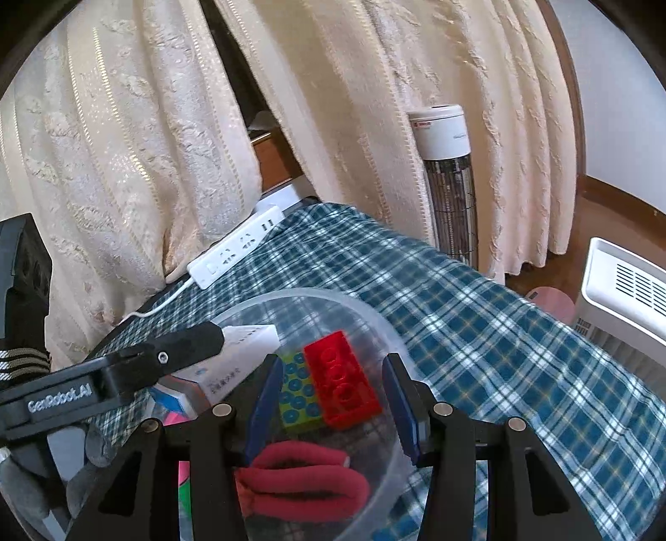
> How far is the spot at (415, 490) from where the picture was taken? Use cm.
Around 9.3 cm
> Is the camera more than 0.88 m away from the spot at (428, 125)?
No
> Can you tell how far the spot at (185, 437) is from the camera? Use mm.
Around 62 mm
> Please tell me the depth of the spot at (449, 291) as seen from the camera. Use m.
Around 0.197 m
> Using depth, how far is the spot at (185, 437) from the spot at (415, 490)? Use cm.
Around 11.5 cm
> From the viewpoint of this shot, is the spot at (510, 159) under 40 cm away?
No
